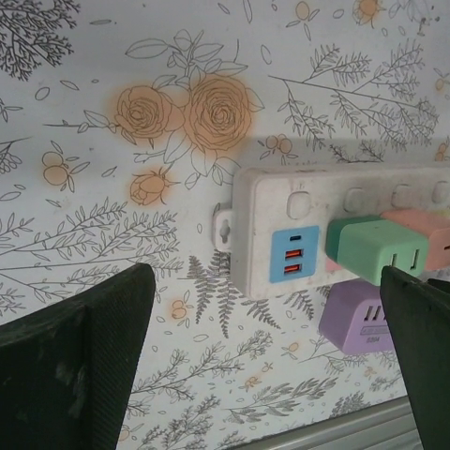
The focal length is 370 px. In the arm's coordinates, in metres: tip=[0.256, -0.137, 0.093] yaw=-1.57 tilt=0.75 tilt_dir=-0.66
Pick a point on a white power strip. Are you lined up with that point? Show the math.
White power strip: at (288, 201)
Spot straight below the gripper: (196, 220)
Gap right in the picture: about 0.044 m
Gap up in the picture: about 0.013 m
Picture right, in the arm's axes = (cos(yaw), sin(yaw)) = (cos(-1.57), sin(-1.57)) = (0.001, -1.000)
Picture up, in the arm's axes = (-sin(yaw), cos(yaw)) = (1.000, 0.001)
Move = gap right * picture right + gap up * picture up = 0.044 * (0.001, -1.000) + 0.013 * (1.000, 0.001) = (0.013, -0.044) m
Goal = tip + move = (0.256, -0.137) + (0.013, -0.044) = (0.269, -0.181) m
Length of the move = sqrt(0.013^2 + (-0.044)^2) = 0.046 m
Lined up (within 0.02 m)? 0.046 >= 0.02, so no
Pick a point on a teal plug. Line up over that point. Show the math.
Teal plug: at (371, 243)
Spot straight below the gripper: (196, 220)
Gap right in the picture: about 0.075 m
Gap up in the picture: about -0.006 m
Picture right, in the arm's axes = (cos(yaw), sin(yaw)) = (cos(-1.57), sin(-1.57)) = (0.001, -1.000)
Picture up, in the arm's axes = (-sin(yaw), cos(yaw)) = (1.000, 0.001)
Move = gap right * picture right + gap up * picture up = 0.075 * (0.001, -1.000) + (-0.006) * (1.000, 0.001) = (-0.006, -0.075) m
Goal = tip + move = (0.256, -0.137) + (-0.006, -0.075) = (0.250, -0.212) m
Length of the move = sqrt((-0.006)^2 + (-0.075)^2) = 0.075 m
Lined up already (within 0.02 m)? 0.075 >= 0.02, so no
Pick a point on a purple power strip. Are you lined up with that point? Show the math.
Purple power strip: at (352, 321)
Spot straight below the gripper: (196, 220)
Gap right in the picture: about 0.106 m
Gap up in the picture: about -0.086 m
Picture right, in the arm's axes = (cos(yaw), sin(yaw)) = (cos(-1.57), sin(-1.57)) = (0.001, -1.000)
Picture up, in the arm's axes = (-sin(yaw), cos(yaw)) = (1.000, 0.001)
Move = gap right * picture right + gap up * picture up = 0.106 * (0.001, -1.000) + (-0.086) * (1.000, 0.001) = (-0.086, -0.106) m
Goal = tip + move = (0.256, -0.137) + (-0.086, -0.106) = (0.170, -0.243) m
Length of the move = sqrt((-0.086)^2 + (-0.106)^2) = 0.136 m
Lined up (within 0.02 m)? 0.136 >= 0.02, so no
